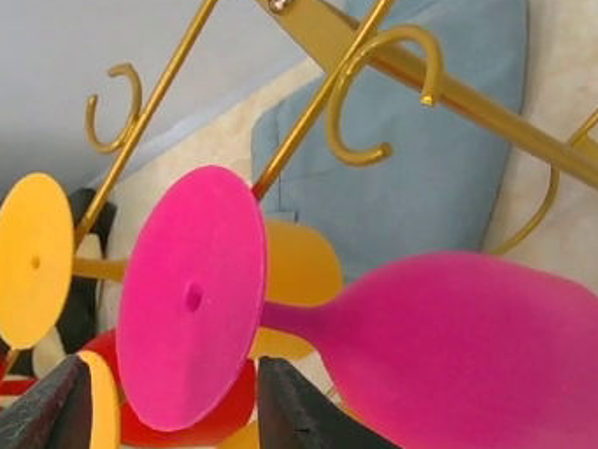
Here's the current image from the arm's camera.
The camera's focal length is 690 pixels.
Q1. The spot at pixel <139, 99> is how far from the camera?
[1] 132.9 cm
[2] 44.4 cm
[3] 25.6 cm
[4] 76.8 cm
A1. 3

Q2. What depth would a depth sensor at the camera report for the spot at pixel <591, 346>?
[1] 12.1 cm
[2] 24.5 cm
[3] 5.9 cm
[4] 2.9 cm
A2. 2

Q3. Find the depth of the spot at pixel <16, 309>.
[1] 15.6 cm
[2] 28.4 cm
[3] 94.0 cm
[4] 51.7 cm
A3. 2

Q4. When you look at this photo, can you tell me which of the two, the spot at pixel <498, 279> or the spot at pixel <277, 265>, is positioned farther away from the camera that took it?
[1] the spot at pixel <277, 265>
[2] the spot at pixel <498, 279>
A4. 1

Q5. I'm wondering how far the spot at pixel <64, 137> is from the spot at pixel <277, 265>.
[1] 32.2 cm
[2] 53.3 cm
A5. 2

